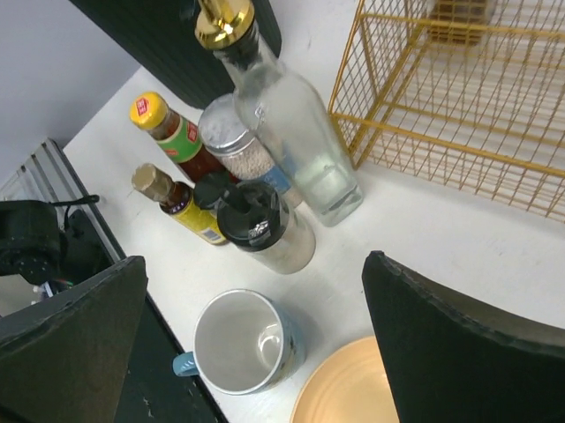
Suppose the photo is turned upside down. Does the silver-lidded jar at (232, 143) end up nearer the top than the blue mug at (247, 354)?
A) yes B) no
Answer: B
Sweeping upward from the bottom border of the picture, would the yellow-capped bottle at (169, 193) be reached after the blue mug at (247, 354)?
A) no B) yes
Answer: B
To look directly at the yellow-capped bottle at (169, 193), should a person facing the camera head-on turn left or right?
A) left B) right
Answer: B
